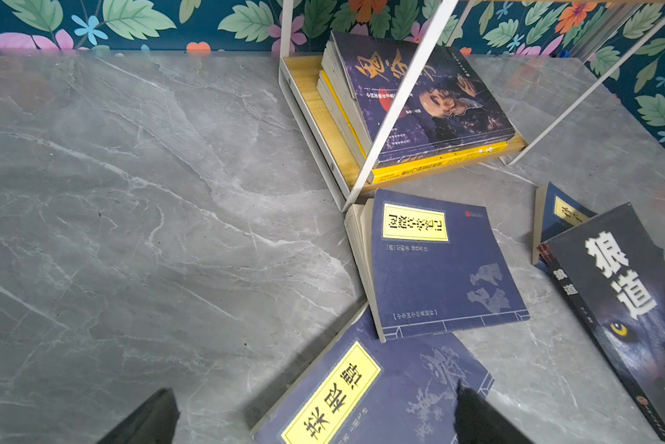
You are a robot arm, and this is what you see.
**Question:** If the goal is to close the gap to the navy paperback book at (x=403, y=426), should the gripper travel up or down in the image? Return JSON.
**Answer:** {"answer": "down"}

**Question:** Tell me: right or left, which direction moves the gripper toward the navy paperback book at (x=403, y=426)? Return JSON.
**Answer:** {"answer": "right"}

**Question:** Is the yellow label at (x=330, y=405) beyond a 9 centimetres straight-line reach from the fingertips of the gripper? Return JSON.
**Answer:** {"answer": true}

